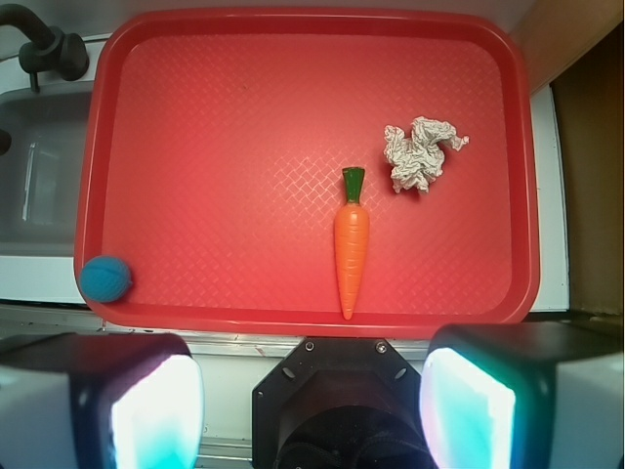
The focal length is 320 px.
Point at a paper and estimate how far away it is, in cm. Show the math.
Pixel: (419, 152)
Edge pixels: (389, 163), (468, 142)
Size in the image = √((468 − 389)² + (163 − 142)²) = 82 px
Real size ≈ 7.2 cm
Depth = focal length × real size / size in the image = 320 × 7.2 / 82 = 28.1 cm
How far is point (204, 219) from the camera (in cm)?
29.7
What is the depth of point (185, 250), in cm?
29.5
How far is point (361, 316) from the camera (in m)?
0.28
